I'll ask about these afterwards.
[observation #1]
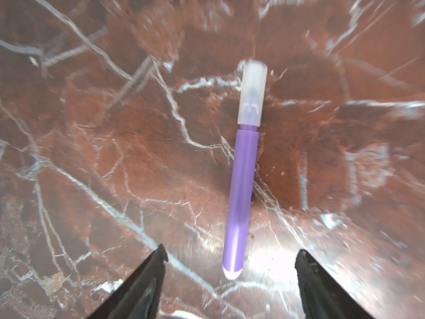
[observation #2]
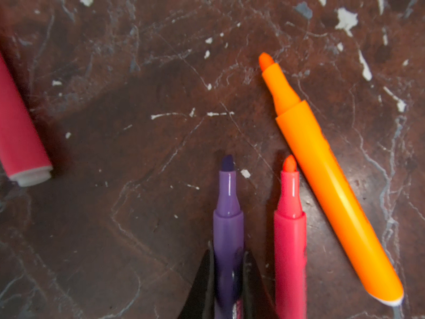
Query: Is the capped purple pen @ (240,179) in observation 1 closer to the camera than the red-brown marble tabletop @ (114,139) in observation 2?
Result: no
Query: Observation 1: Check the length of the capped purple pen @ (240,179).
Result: 0.139 m
